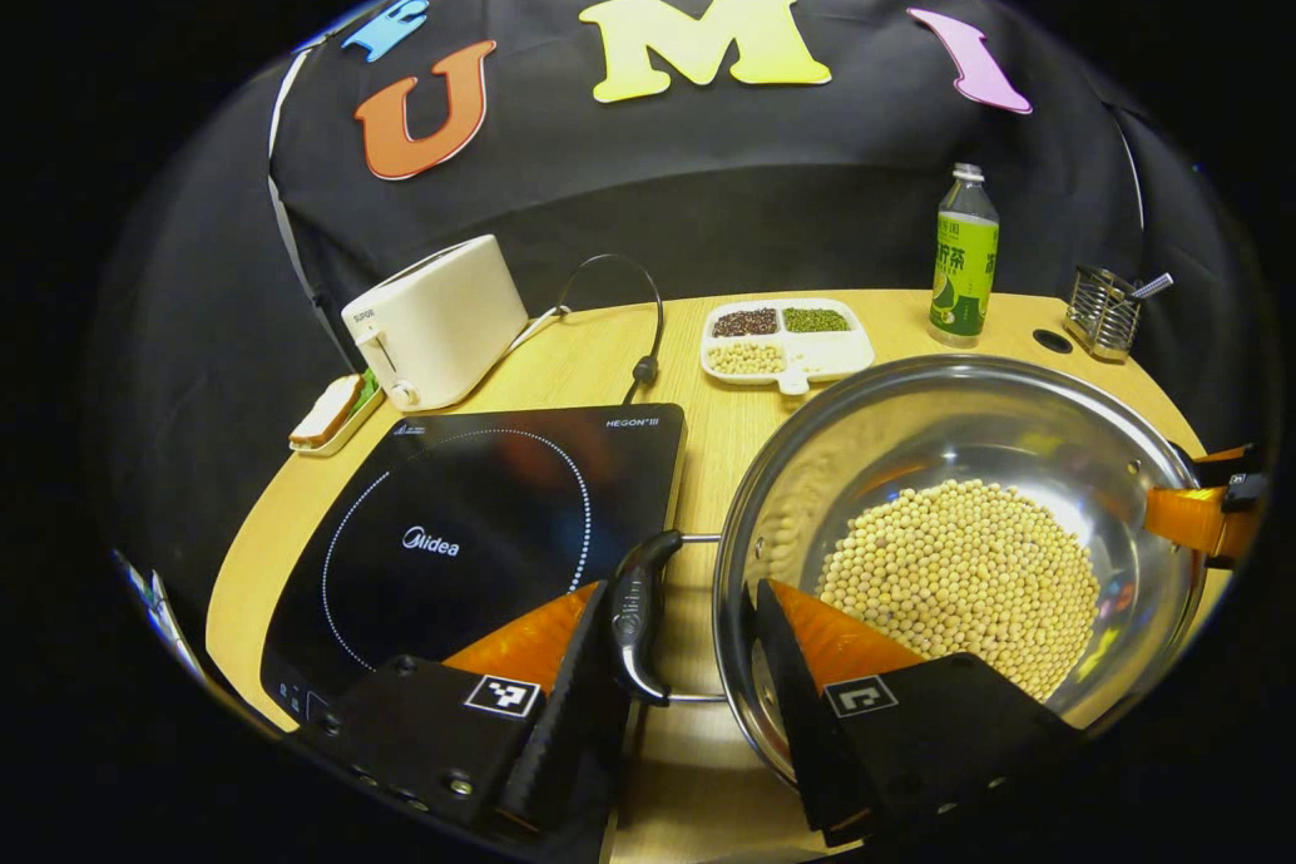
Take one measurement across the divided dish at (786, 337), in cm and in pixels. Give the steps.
Physical size ≈ 15.1 cm
Edge pixels: (699, 351), (871, 344)
Size in pixels = √((871 − 699)² + (351 − 344)²) = 172 px
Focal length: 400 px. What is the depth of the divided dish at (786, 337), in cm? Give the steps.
Distance = focal length × physical size / size in pixels = 400 × 15.1 / 172 = 35.1 cm
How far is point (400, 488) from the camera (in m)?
0.207
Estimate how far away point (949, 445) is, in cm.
20.3
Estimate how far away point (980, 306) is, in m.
0.282
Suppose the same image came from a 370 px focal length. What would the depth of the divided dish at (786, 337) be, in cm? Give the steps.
Distance = focal length × physical size / size in pixels = 370 × 15.1 / 172 = 32.5 cm
